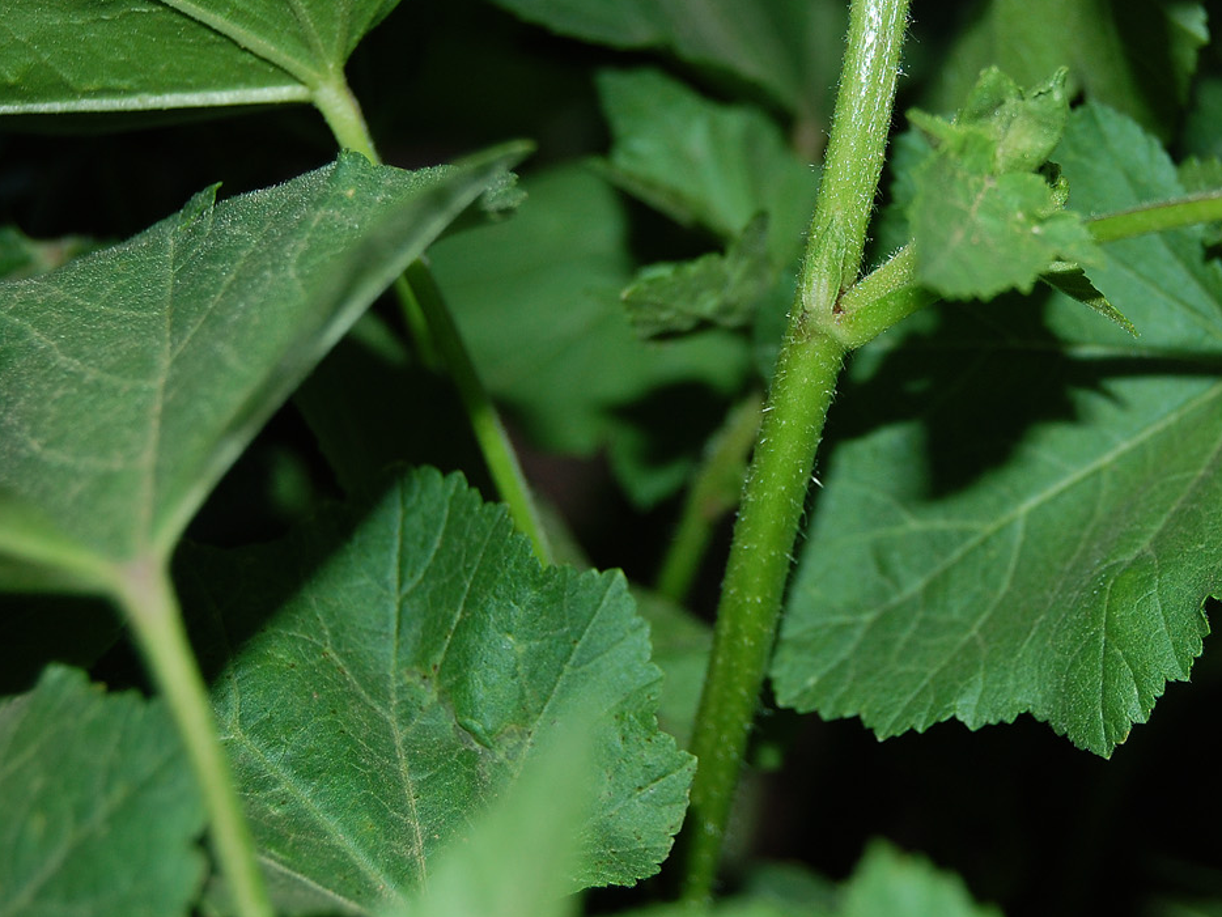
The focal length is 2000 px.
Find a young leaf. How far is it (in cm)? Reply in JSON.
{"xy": [1064, 491], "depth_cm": 31.5}
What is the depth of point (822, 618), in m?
0.313
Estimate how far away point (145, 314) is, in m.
0.264
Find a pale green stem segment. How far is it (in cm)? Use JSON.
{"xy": [811, 294], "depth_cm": 26.7}
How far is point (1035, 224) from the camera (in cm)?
24.4
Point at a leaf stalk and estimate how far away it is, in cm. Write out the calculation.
Location: (449, 344)
Edge pixels: (325, 84), (548, 564)
Apparent span = √((548 − 325)² + (564 − 84)²) = 529 px
Physical span ≈ 8.3 cm
Distance from the camera = focal length × physical span ÷ apparent span = 2000 × 8.3 ÷ 529 = 31.4 cm
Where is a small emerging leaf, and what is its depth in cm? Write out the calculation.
Location: (993, 194)
Edge pixels: (975, 297), (1013, 84)
Apparent span = √((1013 − 975)² + (297 − 84)²) = 216 px
Physical span ≈ 2.6 cm
Distance from the camera = focal length × physical span ÷ apparent span = 2000 × 2.6 ÷ 216 = 24.1 cm
